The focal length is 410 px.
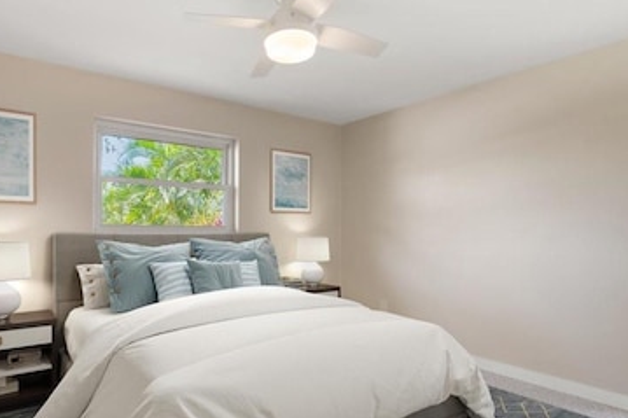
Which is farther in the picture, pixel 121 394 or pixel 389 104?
pixel 389 104

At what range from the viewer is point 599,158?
3.34 metres

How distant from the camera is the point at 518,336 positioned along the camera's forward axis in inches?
143

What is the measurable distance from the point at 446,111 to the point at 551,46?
1.01 meters

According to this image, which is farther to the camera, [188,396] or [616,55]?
[616,55]

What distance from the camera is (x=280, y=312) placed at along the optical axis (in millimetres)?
2383

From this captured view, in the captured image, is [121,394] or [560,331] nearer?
[121,394]

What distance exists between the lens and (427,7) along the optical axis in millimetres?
2591

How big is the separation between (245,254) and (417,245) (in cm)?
186

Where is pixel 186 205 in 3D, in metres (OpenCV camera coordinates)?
(-1.25, -0.02, 3.71)

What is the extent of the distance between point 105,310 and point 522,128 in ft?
11.6

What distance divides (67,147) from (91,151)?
0.19m

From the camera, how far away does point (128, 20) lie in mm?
2399

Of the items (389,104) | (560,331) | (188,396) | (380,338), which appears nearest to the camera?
(188,396)

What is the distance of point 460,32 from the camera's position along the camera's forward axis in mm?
2942

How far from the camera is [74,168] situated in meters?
2.97

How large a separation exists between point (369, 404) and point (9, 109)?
3.05 m

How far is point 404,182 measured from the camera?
4.45 metres

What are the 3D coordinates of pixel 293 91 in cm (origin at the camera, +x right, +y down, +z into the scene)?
(-25, -107, 388)

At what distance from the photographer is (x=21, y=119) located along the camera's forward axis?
8.89 feet

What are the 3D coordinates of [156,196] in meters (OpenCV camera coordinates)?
(-1.46, -0.10, 3.52)

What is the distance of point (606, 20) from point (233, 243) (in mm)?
2890

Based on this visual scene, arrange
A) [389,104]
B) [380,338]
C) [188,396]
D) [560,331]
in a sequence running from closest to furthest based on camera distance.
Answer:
1. [188,396]
2. [380,338]
3. [560,331]
4. [389,104]
